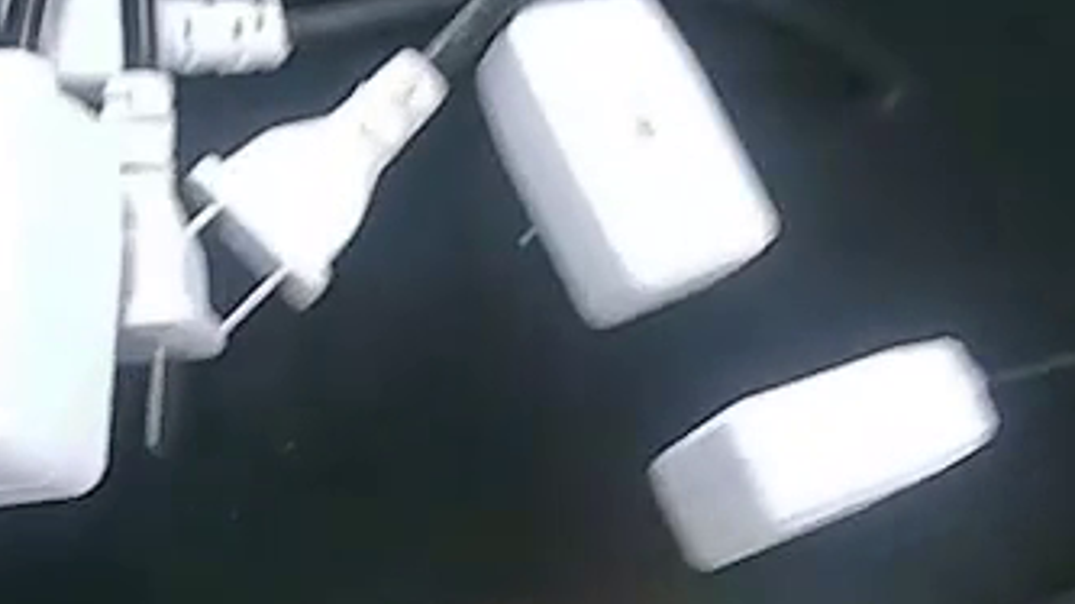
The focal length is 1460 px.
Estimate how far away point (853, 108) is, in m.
0.270
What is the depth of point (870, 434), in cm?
22.0
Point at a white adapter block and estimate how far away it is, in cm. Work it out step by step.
Pixel: (631, 172)
Endpoints: (546, 2), (691, 291)
Apparent span = √((691 − 546)² + (291 − 2)²) = 323 px
Physical span ≈ 4.9 cm
Distance = focal length × physical span ÷ apparent span = 1460 × 4.9 ÷ 323 = 22.1 cm
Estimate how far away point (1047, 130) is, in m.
0.292
